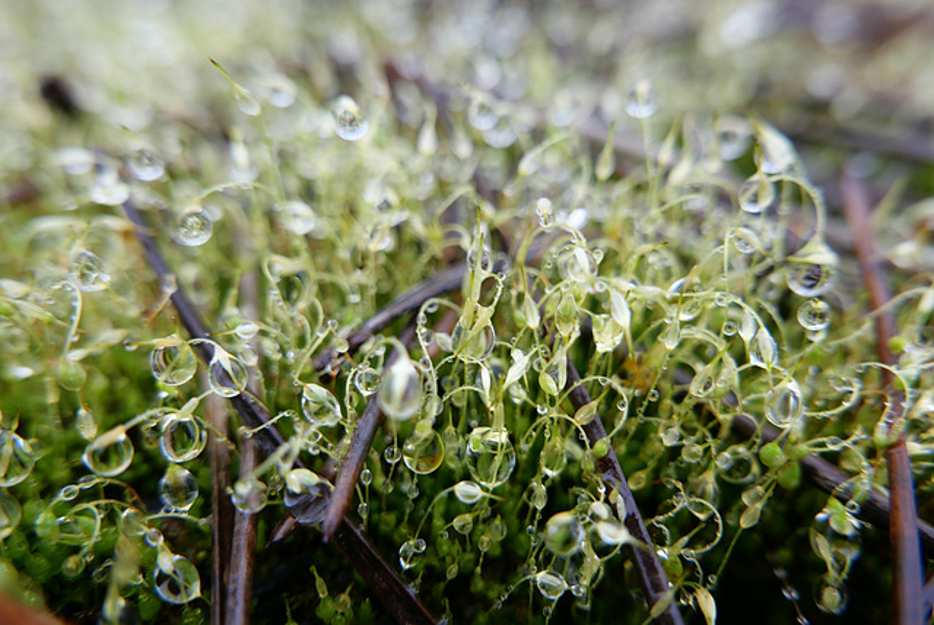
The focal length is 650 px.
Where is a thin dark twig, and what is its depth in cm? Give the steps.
Location: (358, 450)
Opposite edges: (326, 538), (409, 324)
Apparent span = √((409 − 326)² + (538 − 324)²) = 230 px
Actual span ≈ 1.0 cm
Distance = focal length × actual span ÷ apparent span = 650 × 1.0 ÷ 230 = 2.8 cm
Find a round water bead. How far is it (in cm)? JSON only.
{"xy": [400, 389], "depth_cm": 2.4}
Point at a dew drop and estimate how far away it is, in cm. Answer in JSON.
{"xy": [491, 456], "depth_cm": 3.0}
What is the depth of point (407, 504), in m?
0.032
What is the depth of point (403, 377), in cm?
2.4
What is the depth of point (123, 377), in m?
0.039
